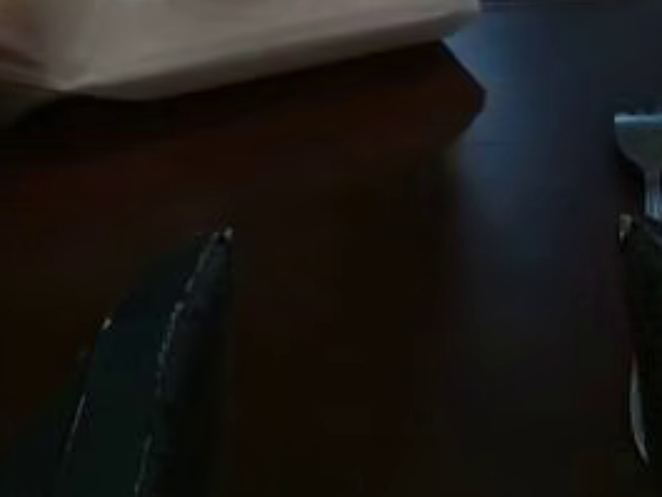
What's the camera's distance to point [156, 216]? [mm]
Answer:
358 mm
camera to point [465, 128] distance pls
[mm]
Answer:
380 mm
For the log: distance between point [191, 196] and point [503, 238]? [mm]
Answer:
111 mm
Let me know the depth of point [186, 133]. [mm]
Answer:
392 mm
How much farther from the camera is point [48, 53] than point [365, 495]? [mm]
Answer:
99 mm
